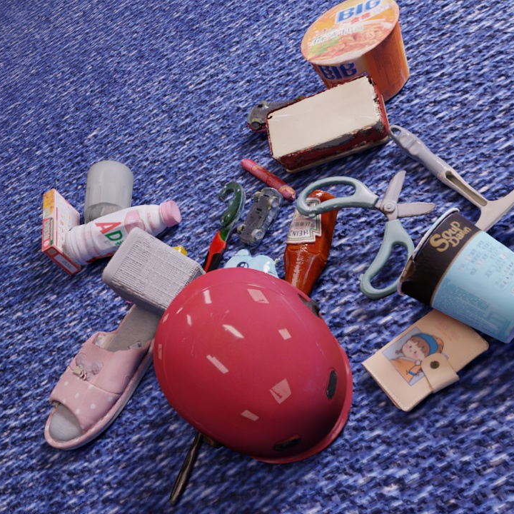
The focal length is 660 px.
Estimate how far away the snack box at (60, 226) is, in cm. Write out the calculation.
Edges: (58, 192), (61, 267)
Physical span parallel to the image plane: about 13.4 cm
Span in pixels = sqrt((61 - 58)^2 + (267 - 192)^2) = 75 px
Distance = focal length * physical span / span in pixels = 660 * 13.4 / 75 = 117.9 cm
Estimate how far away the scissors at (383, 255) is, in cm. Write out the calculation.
Edges: (310, 183), (395, 291)
Physical span parallel to the image plane: about 17.0 cm
Span in pixels = sqrt((395 - 310)^2 + (291 - 183)^2) = 137 px
Distance = focal length * physical span / span in pixels = 660 * 17.0 / 137 = 81.9 cm
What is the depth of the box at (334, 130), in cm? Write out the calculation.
Edges: (269, 144), (384, 106)
Physical span parallel to the image plane: about 17.7 cm
Span in pixels = sqrt((384 - 269)^2 + (144 - 106)^2) = 121 px
Distance = focal length * physical span / span in pixels = 660 * 17.7 / 121 = 96.5 cm
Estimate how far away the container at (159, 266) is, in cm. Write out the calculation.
Edges: (114, 253), (180, 292)
Physical span parallel to the image plane: about 10.5 cm
Span in pixels = sqrt((180 - 114)^2 + (292 - 253)^2) = 77 px
Distance = focal length * physical span / span in pixels = 660 * 10.5 / 77 = 90.0 cm
